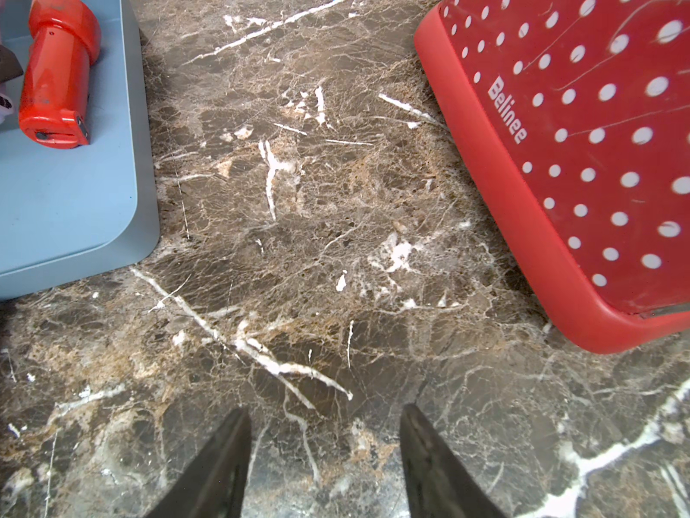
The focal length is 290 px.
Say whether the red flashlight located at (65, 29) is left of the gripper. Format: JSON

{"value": true}

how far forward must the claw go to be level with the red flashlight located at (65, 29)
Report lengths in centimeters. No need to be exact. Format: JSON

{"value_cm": 22}

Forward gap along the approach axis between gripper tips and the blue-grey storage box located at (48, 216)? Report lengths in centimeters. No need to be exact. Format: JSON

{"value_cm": 14}

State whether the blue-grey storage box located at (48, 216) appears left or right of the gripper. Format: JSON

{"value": "left"}

